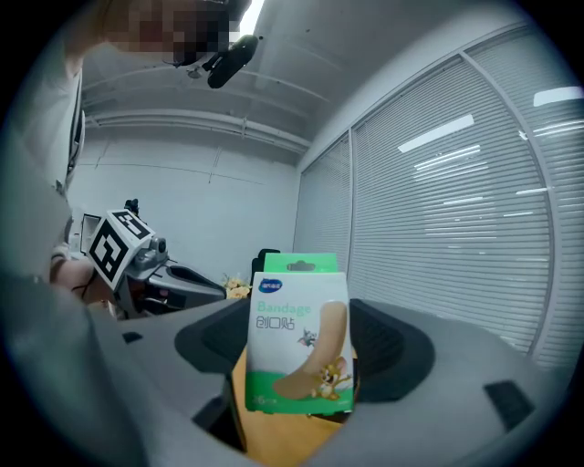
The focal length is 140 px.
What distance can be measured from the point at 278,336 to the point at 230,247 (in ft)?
6.73

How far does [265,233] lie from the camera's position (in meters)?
2.10

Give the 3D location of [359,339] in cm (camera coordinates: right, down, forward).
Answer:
(4.4, 7.5, 7.5)

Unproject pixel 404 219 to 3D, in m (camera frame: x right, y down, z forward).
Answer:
(0.595, -0.066, 0.637)

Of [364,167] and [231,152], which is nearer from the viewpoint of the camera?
[364,167]

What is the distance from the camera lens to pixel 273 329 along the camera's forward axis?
0.09 meters

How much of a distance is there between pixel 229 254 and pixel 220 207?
2.291ft

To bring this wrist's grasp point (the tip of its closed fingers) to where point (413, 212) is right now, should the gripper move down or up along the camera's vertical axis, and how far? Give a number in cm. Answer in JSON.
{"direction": "up", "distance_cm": 15.5}

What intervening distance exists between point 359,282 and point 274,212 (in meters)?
1.65

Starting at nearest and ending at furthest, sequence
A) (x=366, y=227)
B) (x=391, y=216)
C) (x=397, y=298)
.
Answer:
(x=397, y=298), (x=391, y=216), (x=366, y=227)

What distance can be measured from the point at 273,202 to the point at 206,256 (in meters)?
1.30

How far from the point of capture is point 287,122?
6.814 feet

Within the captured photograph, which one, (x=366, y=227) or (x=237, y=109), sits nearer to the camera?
(x=366, y=227)

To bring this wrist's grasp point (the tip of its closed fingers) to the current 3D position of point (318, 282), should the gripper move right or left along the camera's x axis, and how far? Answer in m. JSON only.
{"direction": "right", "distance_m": 0.025}

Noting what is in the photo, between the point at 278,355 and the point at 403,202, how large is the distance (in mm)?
875

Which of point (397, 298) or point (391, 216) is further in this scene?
point (391, 216)

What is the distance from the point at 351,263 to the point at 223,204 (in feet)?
6.10

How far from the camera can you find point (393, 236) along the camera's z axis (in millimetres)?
689

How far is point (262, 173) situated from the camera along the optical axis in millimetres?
2124

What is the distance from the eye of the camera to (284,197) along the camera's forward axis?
88.30 inches

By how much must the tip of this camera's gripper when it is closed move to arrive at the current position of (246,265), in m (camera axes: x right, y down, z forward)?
(-0.726, 0.465, 1.870)

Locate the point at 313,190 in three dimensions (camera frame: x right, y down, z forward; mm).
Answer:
(222, -513, 1661)

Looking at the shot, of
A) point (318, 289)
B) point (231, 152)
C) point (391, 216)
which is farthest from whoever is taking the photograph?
point (231, 152)

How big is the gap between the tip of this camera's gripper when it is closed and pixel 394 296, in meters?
0.80

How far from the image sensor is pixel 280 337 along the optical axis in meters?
0.09

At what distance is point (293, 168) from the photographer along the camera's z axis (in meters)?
2.34

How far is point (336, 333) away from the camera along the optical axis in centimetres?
8.6
